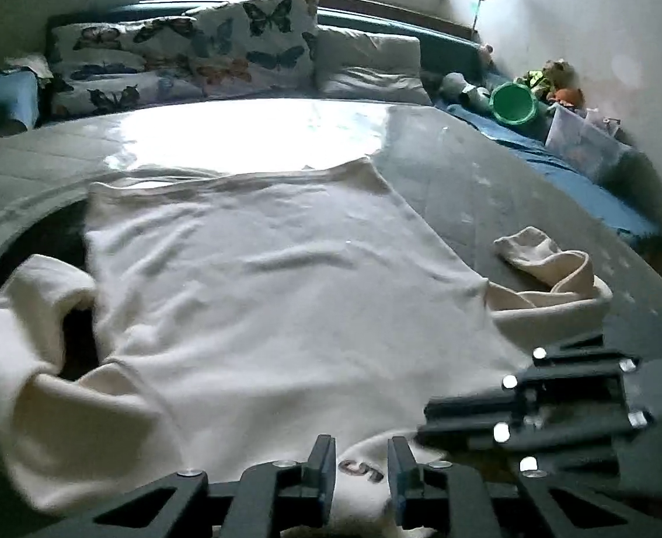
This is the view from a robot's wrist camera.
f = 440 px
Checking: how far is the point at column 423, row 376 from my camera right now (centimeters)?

23.9 cm

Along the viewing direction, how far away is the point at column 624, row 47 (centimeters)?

156.0 cm

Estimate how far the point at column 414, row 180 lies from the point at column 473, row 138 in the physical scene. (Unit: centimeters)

26.9 cm

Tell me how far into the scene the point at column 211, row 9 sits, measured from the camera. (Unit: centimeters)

148.7 cm

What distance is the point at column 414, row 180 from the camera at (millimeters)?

477 mm

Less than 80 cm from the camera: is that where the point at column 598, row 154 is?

no

